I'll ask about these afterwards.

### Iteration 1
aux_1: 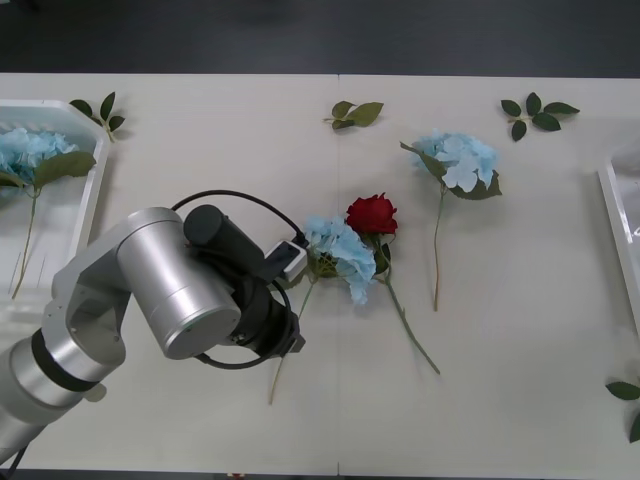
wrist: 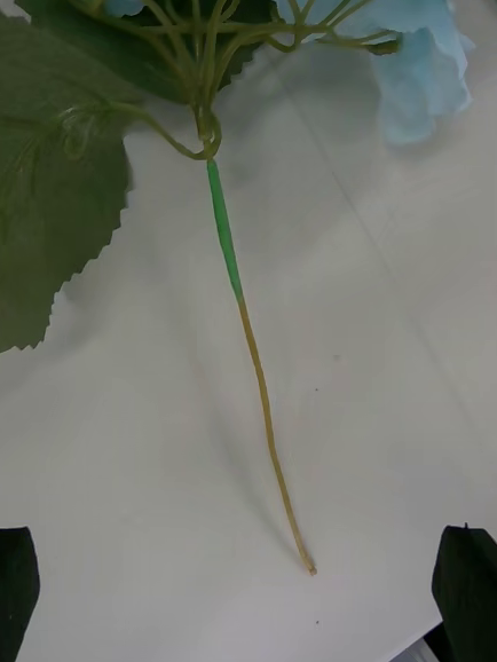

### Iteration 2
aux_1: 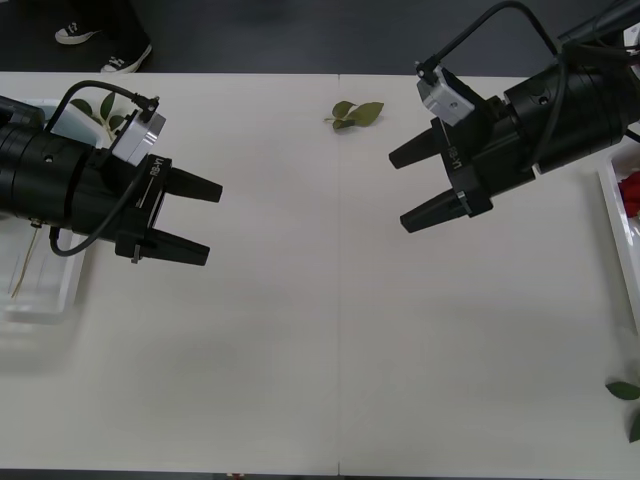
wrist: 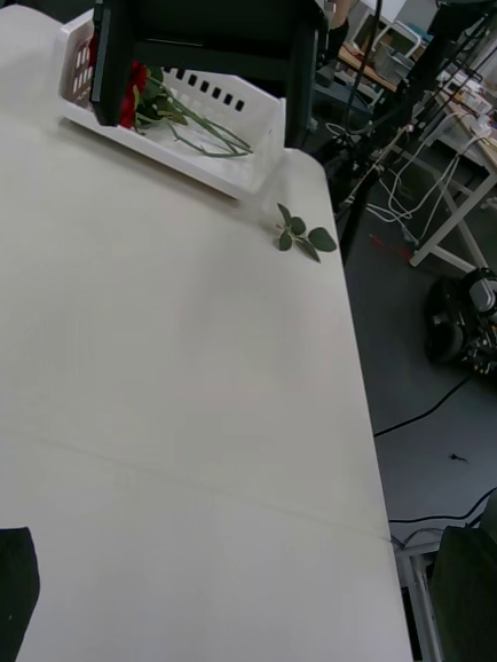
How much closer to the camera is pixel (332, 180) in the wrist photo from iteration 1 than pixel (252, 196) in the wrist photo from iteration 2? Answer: 21.3 inches
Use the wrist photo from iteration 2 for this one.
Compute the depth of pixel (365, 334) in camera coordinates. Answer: 82.6 inches
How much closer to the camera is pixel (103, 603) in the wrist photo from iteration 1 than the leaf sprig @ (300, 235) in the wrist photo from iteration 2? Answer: 22.6 inches
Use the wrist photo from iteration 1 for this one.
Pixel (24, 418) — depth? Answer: 6.7 inches
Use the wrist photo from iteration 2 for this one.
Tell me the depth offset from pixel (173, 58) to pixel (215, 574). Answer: 4.1 inches
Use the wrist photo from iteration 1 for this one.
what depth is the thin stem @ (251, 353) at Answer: 7.3 inches
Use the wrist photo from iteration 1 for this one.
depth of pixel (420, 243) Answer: 7.4 inches
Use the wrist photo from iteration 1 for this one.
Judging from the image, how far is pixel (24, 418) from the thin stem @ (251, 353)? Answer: 3.6 inches
